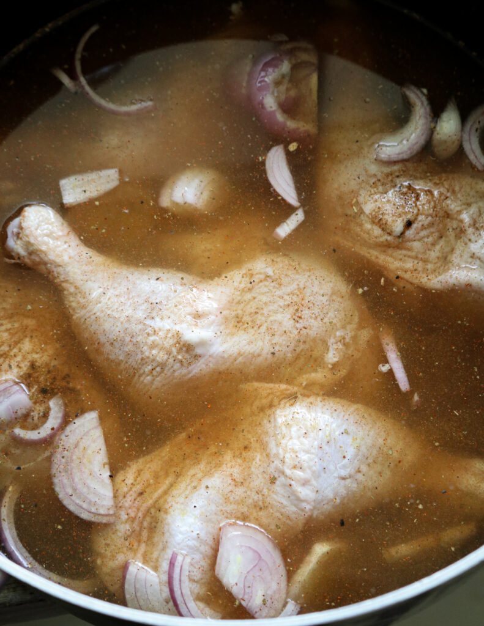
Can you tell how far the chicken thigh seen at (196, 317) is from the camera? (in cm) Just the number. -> 41.1
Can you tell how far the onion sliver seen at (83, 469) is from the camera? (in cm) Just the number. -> 40.8
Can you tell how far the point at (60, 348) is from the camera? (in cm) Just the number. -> 42.3
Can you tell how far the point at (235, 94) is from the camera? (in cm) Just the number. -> 45.0
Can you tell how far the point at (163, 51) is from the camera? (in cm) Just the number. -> 45.8
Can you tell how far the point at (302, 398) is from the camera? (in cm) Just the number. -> 41.6
